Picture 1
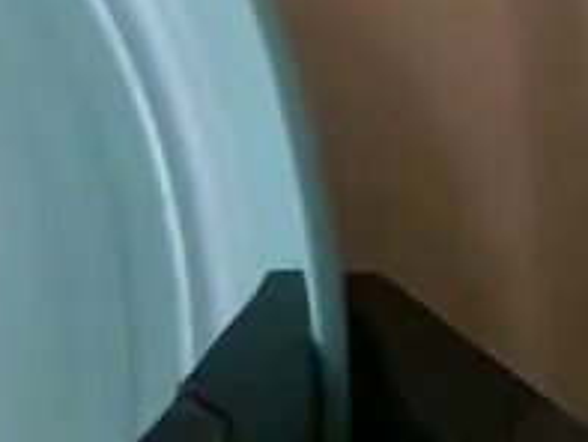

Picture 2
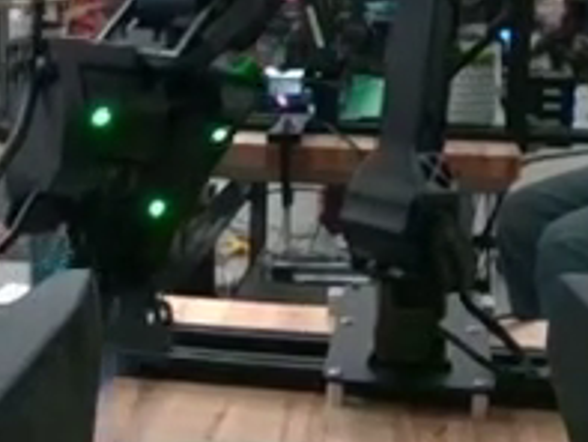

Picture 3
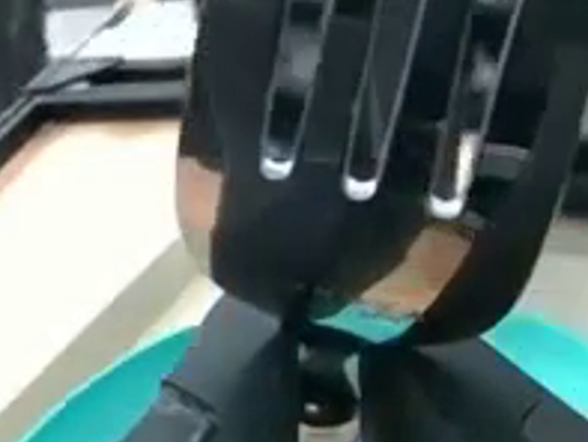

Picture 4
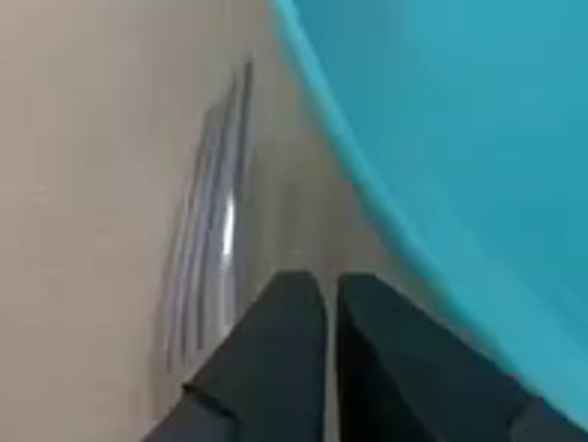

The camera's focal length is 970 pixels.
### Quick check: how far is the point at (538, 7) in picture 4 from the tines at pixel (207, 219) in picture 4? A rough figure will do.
Best guess: 8 cm.

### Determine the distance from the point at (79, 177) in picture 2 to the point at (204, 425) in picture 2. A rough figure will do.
25 cm or so.

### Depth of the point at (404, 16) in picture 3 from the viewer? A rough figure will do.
I'd say 8 cm.

